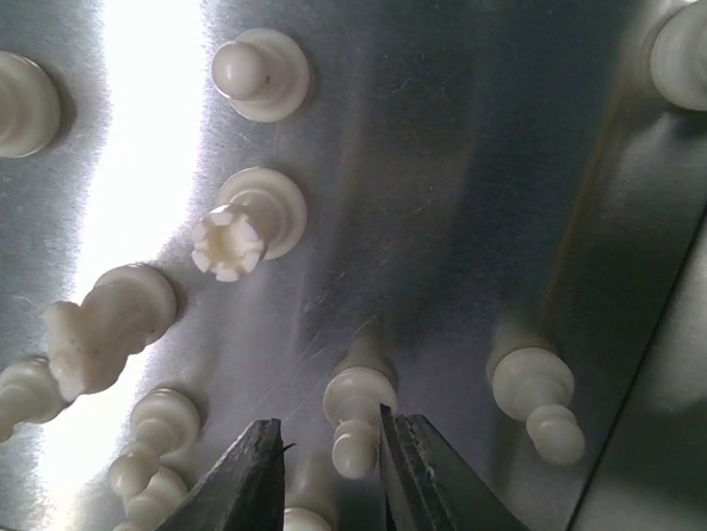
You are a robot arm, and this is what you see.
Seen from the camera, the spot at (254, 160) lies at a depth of 4 in.
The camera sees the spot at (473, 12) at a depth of 3 in.
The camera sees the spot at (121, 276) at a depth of 4 in.
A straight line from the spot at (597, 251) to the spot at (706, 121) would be 1 in long.
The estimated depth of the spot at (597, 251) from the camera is 4 in.
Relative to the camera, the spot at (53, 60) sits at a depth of 4 in.
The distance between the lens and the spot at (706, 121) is 4 in.
